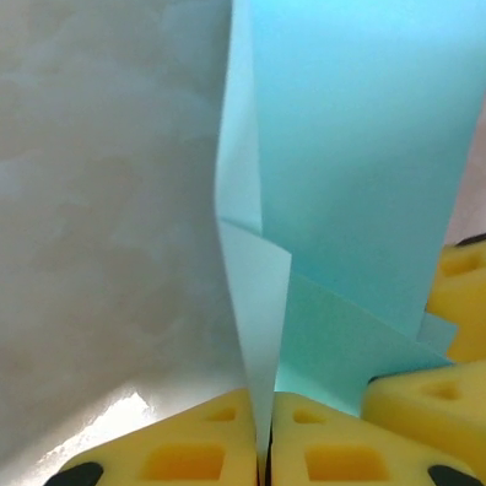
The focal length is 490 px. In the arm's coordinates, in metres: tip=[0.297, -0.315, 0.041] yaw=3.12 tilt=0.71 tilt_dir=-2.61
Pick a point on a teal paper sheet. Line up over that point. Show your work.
Teal paper sheet: at (363, 47)
Going straight down, the gripper lands at: (200, 373)
Gap right in the image ~ 0.015 m
Gap up in the image ~ 0.070 m
Image right, in the arm's axes = (cos(yaw), sin(yaw)) = (cos(3.12), sin(3.12)) = (-1.000, 0.022)
Image up, in the arm's axes = (-sin(yaw), cos(yaw)) = (-0.022, -1.000)
Move = gap right * image right + gap up * image up = 0.015 * (-1.000, 0.022) + 0.070 * (-0.022, -1.000) = (-0.017, -0.070) m
Goal = tip + move = (0.297, -0.315) + (-0.017, -0.070) = (0.280, -0.385) m
Distance to move = sqrt((-0.017)**2 + (-0.070)**2) = 0.072 m
Lined up before moving (within 0.02 m)? 0.072 >= 0.02, so no
